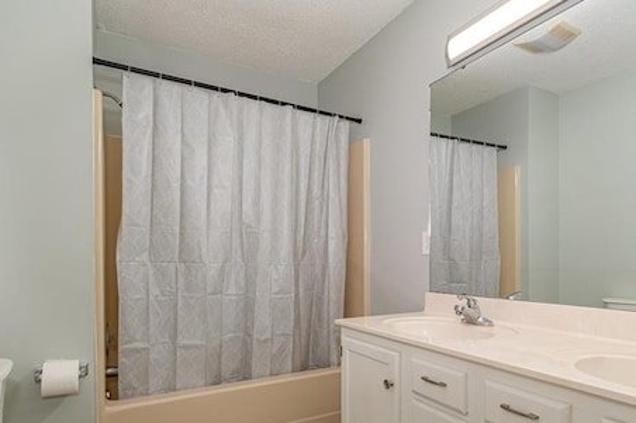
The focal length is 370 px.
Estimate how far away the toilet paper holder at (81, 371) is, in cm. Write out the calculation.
Opposite edges: (34, 376), (89, 369)
Physical span ~ 21.6 cm
Apparent span = sqrt((89 - 34)**2 + (376 - 369)**2) = 55 px
Distance = focal length * physical span / apparent span = 370 * 21.6 / 55 = 145.3 cm
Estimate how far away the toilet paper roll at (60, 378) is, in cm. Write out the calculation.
Opposite edges: (38, 378), (80, 378)
Physical span ~ 15.6 cm
Apparent span = 80 - 38 = 42 px
Distance = focal length * physical span / apparent span = 370 * 15.6 / 42 = 137.4 cm
